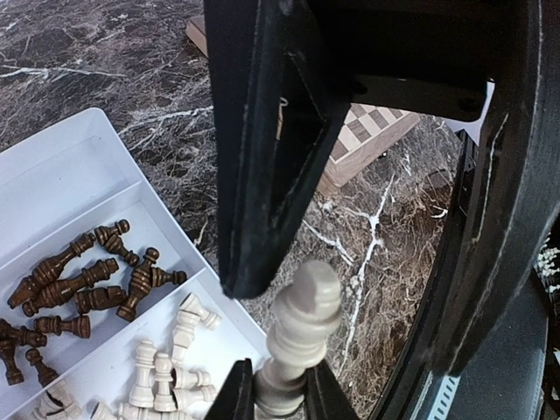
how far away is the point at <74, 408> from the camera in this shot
0.142 metres
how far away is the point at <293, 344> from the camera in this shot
0.066 metres
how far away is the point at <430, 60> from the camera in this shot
0.073 metres
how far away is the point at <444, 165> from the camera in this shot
0.486 metres
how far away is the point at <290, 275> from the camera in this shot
0.267 metres
